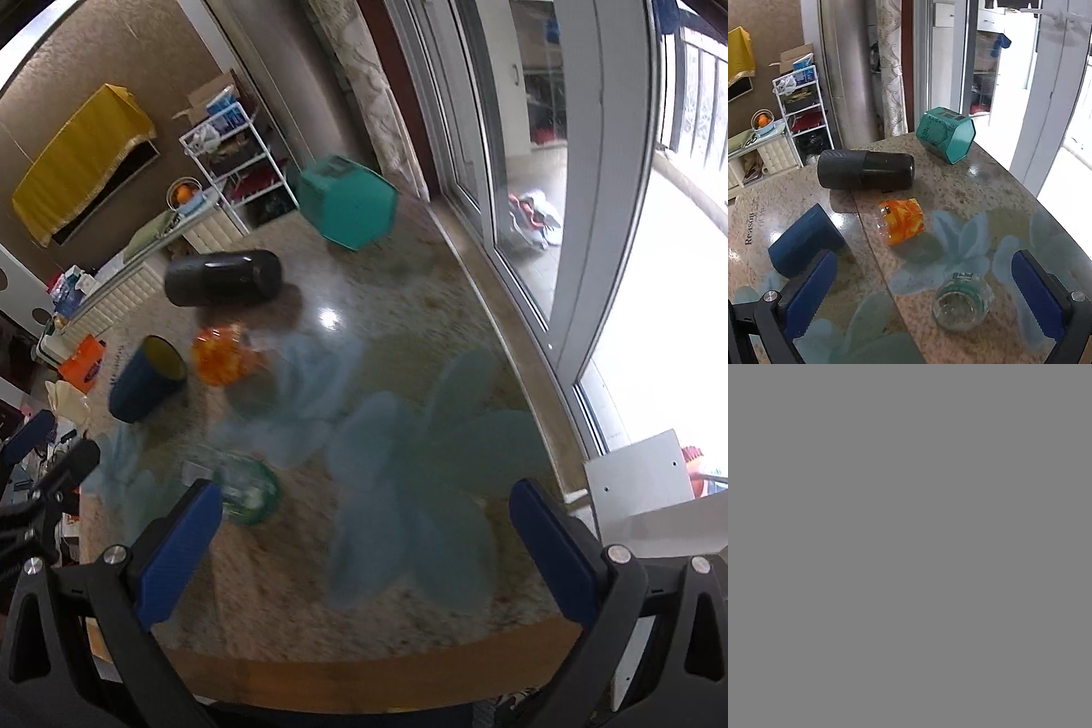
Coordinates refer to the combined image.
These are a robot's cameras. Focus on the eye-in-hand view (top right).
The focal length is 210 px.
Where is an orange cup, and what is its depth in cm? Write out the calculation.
Pixel: (903, 221)
Opposite edges: (890, 199), (909, 238)
Apparent size = sqrt((909 - 890)^2 + (238 - 199)^2) = 43 px
Real size ≈ 6.2 cm
Distance from the camera = focal length * real size / apparent size = 210 * 6.2 / 43 = 30.3 cm
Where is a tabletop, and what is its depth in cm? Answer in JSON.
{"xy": [966, 190], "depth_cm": 40.0}
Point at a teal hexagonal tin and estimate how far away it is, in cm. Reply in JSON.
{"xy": [947, 133], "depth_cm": 39.5}
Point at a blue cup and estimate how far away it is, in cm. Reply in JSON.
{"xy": [805, 239], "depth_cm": 24.7}
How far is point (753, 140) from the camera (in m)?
1.160
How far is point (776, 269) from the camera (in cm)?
22.4
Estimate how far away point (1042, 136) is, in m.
0.640
